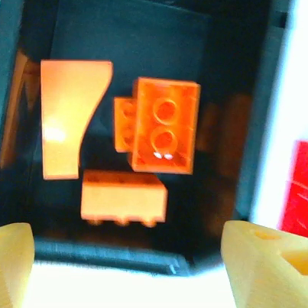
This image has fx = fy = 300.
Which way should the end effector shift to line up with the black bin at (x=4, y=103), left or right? left
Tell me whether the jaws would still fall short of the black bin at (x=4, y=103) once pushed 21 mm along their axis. yep
